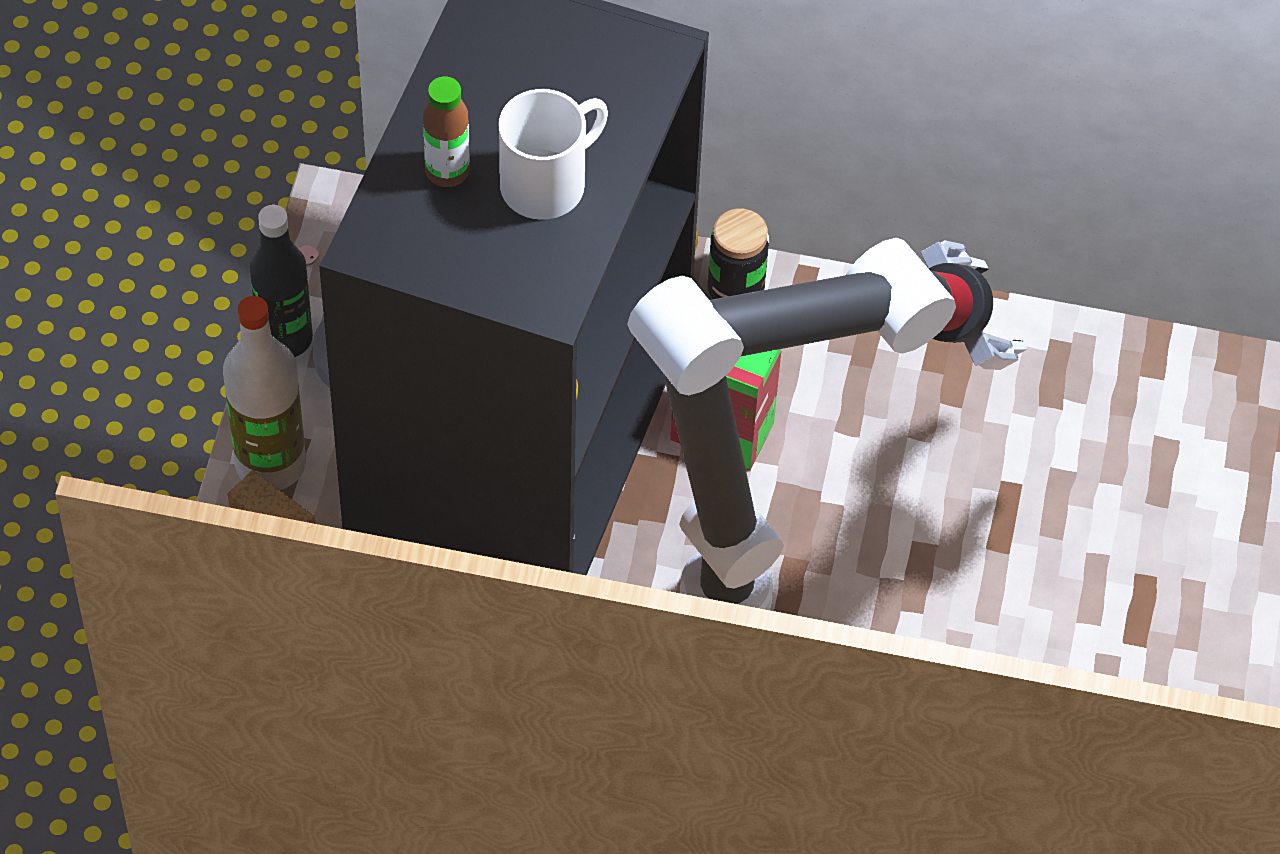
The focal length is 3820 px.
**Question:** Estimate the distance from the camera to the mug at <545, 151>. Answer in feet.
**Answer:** About 12.0 feet.

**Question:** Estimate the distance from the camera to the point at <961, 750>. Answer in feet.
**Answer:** About 11.6 feet.

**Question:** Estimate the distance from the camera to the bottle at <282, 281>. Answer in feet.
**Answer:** About 13.2 feet.

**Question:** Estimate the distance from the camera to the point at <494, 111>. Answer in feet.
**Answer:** About 12.1 feet.

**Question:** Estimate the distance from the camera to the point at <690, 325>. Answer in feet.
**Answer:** About 11.4 feet.

